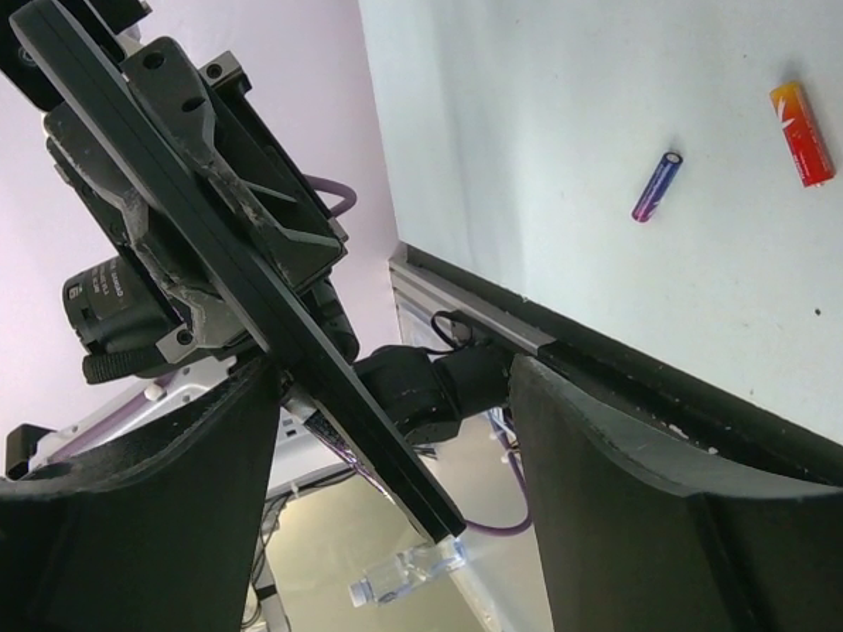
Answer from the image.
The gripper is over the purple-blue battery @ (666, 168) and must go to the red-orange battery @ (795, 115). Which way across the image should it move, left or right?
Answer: right
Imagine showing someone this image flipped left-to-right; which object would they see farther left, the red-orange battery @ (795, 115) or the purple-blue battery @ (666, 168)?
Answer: the red-orange battery
